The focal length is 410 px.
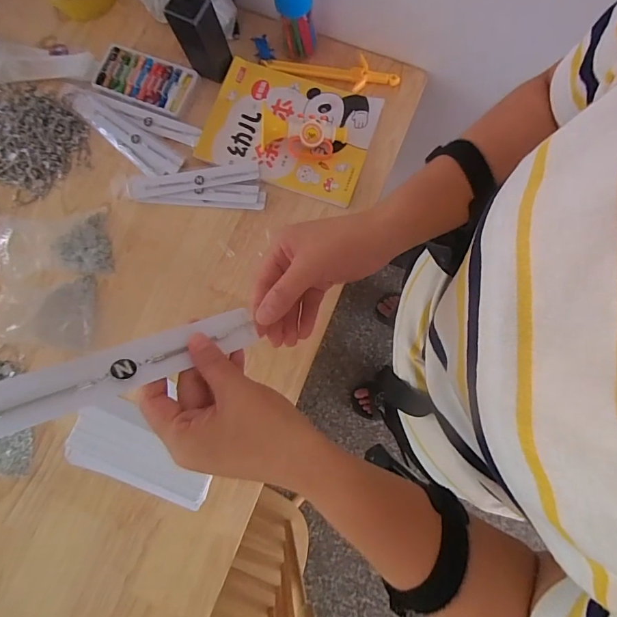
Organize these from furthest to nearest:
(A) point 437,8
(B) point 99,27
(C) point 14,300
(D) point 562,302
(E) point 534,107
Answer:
(B) point 99,27
(C) point 14,300
(A) point 437,8
(E) point 534,107
(D) point 562,302

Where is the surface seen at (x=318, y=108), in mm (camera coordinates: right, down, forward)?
(17, -320, 632)

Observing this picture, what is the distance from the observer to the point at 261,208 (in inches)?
24.95

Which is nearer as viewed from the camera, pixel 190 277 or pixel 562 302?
pixel 562 302

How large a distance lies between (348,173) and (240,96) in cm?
22.0

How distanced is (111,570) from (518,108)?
0.726 metres

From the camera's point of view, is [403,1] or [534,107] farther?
[403,1]

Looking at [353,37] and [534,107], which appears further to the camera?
[353,37]

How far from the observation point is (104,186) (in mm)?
667

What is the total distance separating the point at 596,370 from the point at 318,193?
19.51 inches

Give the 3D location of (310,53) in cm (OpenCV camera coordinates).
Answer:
(0.5, -41.6, 64.1)

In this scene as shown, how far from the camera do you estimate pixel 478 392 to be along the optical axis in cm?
23.9

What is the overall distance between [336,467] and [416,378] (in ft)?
0.672

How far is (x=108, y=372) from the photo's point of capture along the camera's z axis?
26.3cm

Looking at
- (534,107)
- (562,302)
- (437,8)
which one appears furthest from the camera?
(437,8)

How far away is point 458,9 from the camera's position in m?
0.495

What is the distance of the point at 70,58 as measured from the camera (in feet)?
2.237

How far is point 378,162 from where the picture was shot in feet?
2.038

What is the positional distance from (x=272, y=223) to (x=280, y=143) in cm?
12.6

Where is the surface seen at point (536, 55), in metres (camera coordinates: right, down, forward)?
(0.300, -0.336, 0.506)

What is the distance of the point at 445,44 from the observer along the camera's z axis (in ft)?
1.794

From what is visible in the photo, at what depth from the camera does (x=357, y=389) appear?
124.5cm

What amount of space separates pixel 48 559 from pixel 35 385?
20.01 inches
